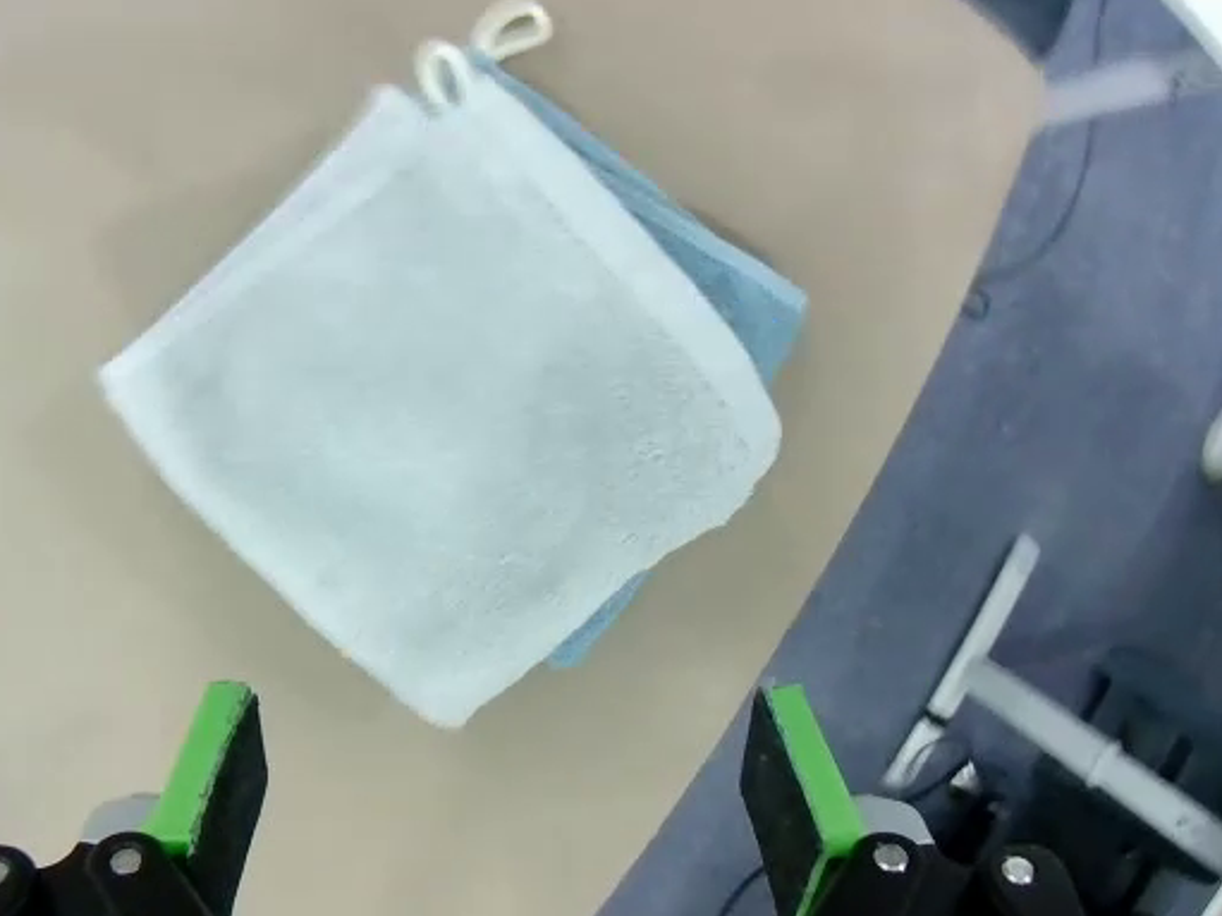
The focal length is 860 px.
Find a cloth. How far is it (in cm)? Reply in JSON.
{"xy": [448, 400], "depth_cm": 30.4}
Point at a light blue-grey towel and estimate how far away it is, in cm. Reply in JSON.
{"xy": [761, 307], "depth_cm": 32.6}
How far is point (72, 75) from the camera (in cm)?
30.3
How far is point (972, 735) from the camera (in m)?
1.435
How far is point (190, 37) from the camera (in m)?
0.306
